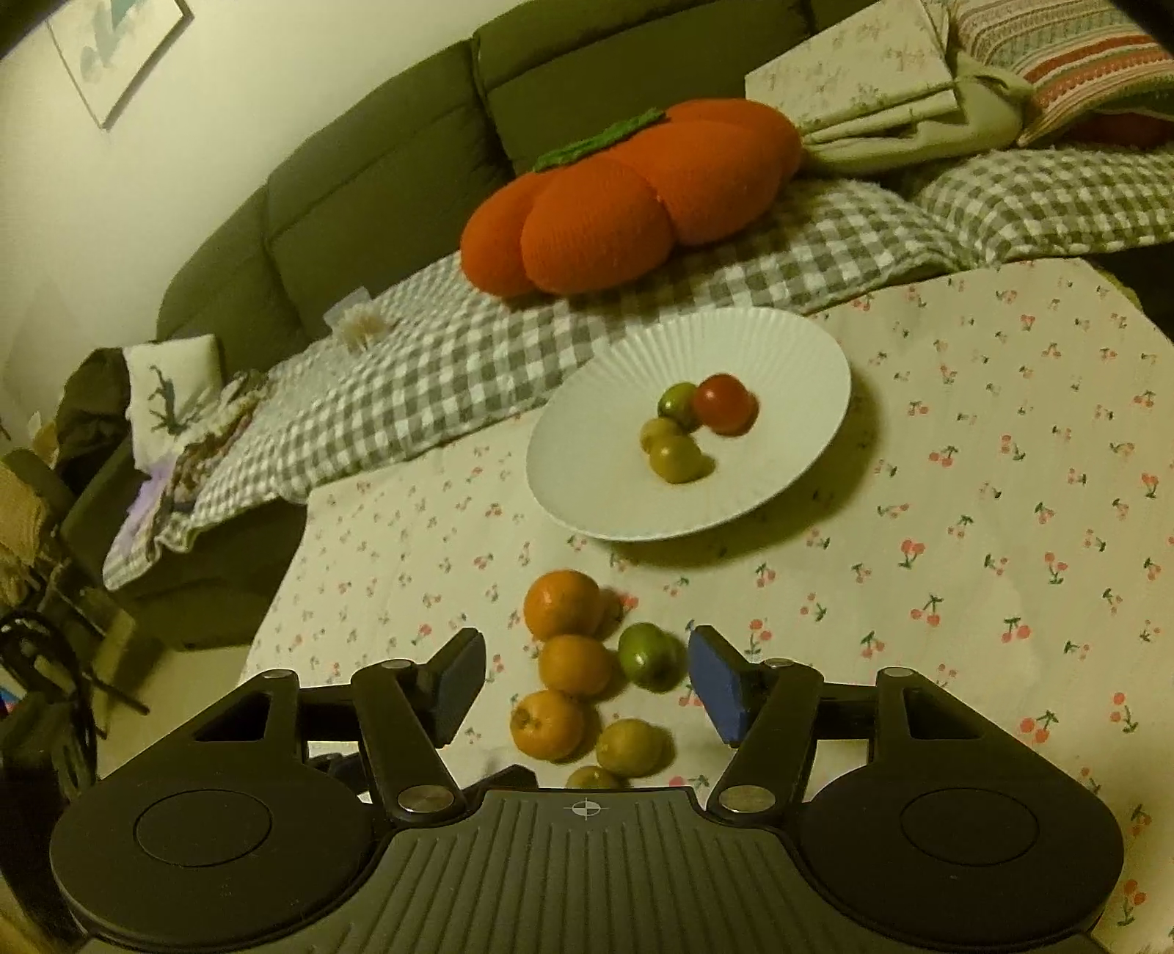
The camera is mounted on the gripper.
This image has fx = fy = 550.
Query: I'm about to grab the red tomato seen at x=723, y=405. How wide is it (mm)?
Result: 40 millimeters
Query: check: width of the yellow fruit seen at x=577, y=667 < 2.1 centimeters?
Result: no
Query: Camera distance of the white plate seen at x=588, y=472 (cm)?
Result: 35 centimeters
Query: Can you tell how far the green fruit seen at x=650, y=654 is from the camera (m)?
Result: 0.24 meters
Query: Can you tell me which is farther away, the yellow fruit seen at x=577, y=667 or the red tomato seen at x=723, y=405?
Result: the red tomato
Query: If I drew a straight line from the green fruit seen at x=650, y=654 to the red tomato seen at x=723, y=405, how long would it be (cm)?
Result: 16 centimeters
